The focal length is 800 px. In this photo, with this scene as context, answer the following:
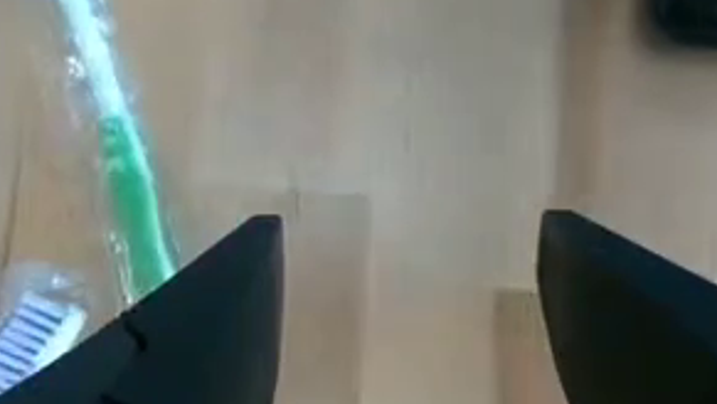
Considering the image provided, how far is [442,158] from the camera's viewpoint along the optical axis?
7.60 inches

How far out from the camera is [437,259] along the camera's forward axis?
19.3 centimetres

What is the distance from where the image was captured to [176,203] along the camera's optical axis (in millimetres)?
197

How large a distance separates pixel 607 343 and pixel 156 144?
137 millimetres

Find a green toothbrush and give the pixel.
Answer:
(131, 188)

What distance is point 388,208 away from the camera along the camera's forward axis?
0.194 metres

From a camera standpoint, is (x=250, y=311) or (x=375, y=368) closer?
(x=250, y=311)

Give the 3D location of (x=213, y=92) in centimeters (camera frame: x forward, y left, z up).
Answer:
(19.6, 3.6, 2.7)

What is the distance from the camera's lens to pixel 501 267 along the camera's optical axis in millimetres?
192

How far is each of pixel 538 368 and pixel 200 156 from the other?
0.095 meters

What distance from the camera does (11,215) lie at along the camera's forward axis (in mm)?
199

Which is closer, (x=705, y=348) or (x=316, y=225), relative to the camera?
(x=705, y=348)

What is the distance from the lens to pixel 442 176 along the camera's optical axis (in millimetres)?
193

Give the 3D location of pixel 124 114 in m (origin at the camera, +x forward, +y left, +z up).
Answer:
(0.198, 0.058, 0.022)

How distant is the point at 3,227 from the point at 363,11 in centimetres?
10.4

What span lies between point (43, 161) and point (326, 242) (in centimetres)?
7.4

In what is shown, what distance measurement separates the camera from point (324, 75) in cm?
19.5
